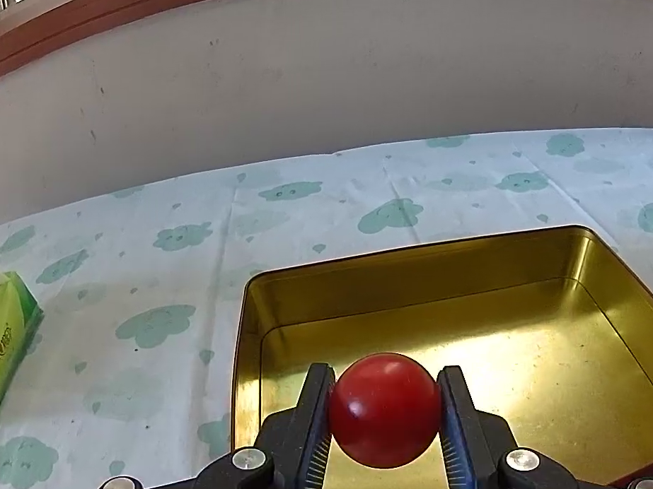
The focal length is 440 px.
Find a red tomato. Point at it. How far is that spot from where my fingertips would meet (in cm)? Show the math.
Where the fingertips would meet: at (383, 377), depth ≈ 13.1 cm
Red tomato: at (383, 412), depth ≈ 10.0 cm
Ahead = object depth - fingertip depth = 10.0 - 13.1 = -3.1 cm
Right of the fingertips ≈ 0.0 cm
Down from the fingertips ≈ 0.0 cm
Straight-line distance = √(ahead² + right² + down²) = √((-3.1)² + 0.0² + 0.0²) = 3.1 cm
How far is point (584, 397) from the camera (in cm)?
23.2
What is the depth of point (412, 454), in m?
0.10
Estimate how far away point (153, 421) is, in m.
0.23
